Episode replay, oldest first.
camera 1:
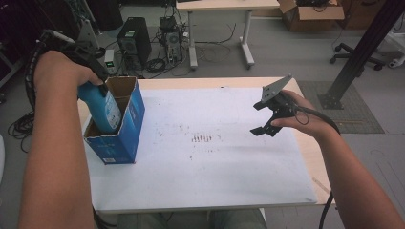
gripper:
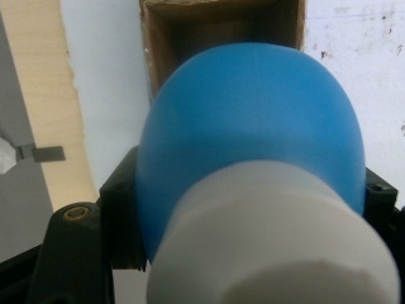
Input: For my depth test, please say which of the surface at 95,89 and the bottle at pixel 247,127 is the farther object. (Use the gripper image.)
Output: surface at 95,89
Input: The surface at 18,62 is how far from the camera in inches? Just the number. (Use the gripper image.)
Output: 14.2
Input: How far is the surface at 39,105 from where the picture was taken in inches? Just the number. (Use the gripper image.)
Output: 14.8
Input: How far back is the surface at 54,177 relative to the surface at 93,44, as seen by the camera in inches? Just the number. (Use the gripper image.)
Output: 3.1
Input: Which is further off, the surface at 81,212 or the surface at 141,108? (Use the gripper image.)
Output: surface at 141,108
